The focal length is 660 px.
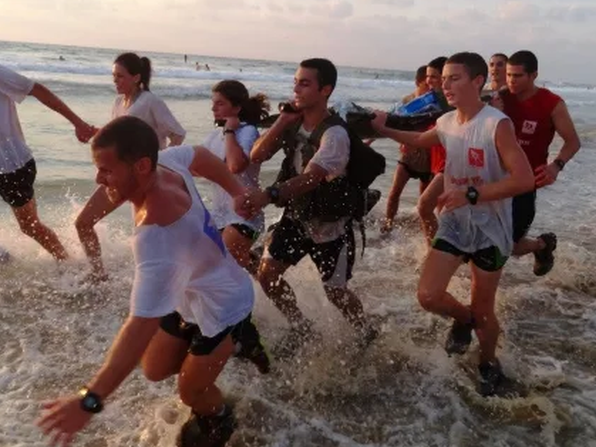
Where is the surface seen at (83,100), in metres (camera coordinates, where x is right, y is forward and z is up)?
(-6.95, 20.86, 3.98)

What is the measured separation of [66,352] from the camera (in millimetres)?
4324

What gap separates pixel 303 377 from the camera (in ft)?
13.3

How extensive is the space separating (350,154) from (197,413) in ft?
5.66

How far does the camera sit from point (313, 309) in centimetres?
529

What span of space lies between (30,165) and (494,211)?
150 inches

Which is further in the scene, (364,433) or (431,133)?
(431,133)

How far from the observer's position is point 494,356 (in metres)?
4.25

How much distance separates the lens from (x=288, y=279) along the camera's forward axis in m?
5.91

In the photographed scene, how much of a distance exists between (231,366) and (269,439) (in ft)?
2.60

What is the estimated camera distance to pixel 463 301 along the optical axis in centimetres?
597

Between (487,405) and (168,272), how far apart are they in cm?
237

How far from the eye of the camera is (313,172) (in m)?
3.77

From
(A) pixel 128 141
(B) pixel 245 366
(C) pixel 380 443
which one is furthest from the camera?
(B) pixel 245 366

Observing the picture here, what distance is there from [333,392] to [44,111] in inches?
561

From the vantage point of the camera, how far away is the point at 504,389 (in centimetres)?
414

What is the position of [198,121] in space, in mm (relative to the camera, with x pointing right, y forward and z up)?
(-2653, 17381, 2709)

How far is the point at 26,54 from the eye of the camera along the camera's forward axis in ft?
163

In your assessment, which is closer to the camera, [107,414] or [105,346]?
[107,414]

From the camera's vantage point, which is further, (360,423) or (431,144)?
(431,144)

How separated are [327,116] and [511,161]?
107 centimetres

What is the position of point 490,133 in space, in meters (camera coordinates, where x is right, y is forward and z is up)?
(1.08, 3.79, 0.51)

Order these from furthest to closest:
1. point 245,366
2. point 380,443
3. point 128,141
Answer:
point 245,366
point 380,443
point 128,141
